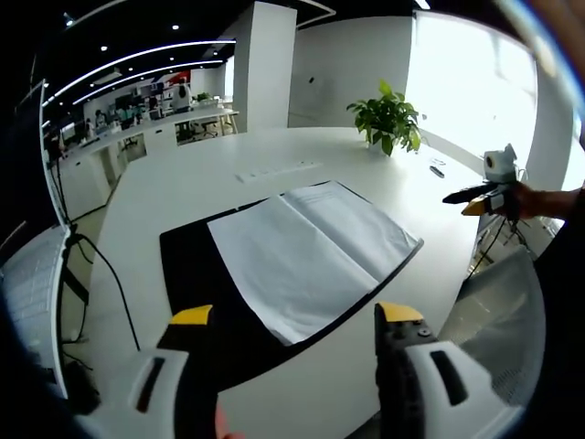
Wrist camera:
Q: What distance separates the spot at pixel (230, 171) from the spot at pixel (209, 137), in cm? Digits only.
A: 367.0
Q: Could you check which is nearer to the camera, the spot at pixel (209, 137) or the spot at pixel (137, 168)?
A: spot at pixel (137, 168)
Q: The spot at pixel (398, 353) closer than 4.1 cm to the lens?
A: no
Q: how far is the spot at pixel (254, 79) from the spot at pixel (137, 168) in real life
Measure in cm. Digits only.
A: 236.6
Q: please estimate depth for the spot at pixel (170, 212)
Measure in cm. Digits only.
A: 39.7
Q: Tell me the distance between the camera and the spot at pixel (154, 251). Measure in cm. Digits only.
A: 30.0
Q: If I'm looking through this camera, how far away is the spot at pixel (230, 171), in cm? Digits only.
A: 58.6
